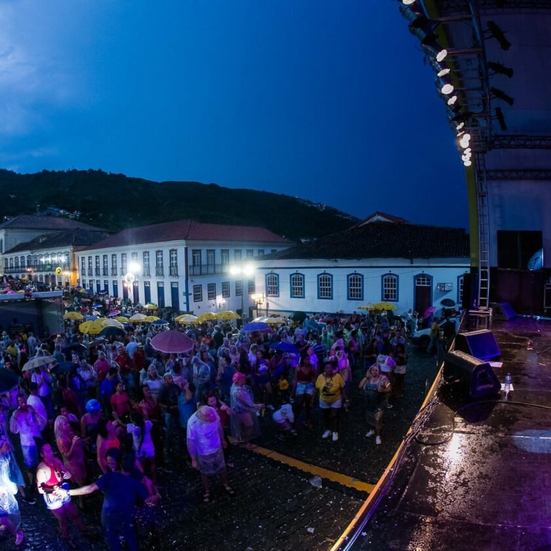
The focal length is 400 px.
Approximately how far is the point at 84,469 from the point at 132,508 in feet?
5.16

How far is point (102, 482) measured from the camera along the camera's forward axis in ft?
14.0

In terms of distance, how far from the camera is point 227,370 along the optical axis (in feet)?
28.4

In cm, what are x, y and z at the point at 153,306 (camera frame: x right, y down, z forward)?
(-828, 208, 2695)

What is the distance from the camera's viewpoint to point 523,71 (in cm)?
978

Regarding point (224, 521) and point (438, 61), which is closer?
point (224, 521)

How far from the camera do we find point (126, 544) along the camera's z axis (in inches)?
173

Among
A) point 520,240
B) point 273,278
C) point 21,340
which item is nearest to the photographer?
point 520,240

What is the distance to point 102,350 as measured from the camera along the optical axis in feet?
37.9

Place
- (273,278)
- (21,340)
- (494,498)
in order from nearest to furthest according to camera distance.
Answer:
(494,498) → (21,340) → (273,278)

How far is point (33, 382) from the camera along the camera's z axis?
816 cm

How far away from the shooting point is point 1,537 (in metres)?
5.17

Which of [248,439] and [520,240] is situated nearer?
[248,439]

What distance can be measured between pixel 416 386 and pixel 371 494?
8347 millimetres

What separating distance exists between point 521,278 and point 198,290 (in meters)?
25.8

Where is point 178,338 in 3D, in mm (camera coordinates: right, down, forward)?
(-2273, 1461, 9242)

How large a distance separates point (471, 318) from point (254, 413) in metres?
7.39

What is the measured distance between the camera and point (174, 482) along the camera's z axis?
6.32 metres

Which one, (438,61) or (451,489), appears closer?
(451,489)

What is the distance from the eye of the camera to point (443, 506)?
3238 mm

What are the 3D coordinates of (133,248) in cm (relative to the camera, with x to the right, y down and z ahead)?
(-1378, -258, 3844)

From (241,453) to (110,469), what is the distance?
128 inches

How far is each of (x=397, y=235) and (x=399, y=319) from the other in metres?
8.24
